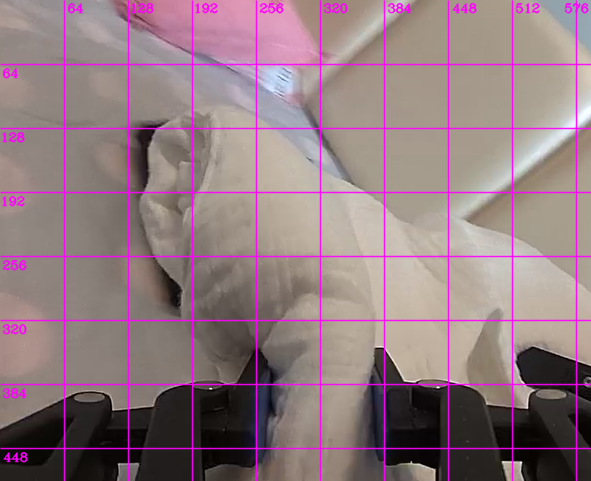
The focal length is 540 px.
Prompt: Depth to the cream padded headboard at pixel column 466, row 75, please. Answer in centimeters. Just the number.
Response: 95.8

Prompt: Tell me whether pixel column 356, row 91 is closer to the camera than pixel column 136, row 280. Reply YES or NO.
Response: NO

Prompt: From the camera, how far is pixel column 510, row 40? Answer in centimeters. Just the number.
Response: 90.9

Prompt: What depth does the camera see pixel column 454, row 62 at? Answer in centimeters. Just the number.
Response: 97.6

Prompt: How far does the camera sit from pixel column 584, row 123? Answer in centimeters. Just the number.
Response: 81.2

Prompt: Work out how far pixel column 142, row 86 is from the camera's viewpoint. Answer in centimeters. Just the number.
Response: 73.3

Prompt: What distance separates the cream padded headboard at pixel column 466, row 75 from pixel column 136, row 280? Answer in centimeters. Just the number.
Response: 74.9

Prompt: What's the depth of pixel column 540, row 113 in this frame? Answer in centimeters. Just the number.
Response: 85.8

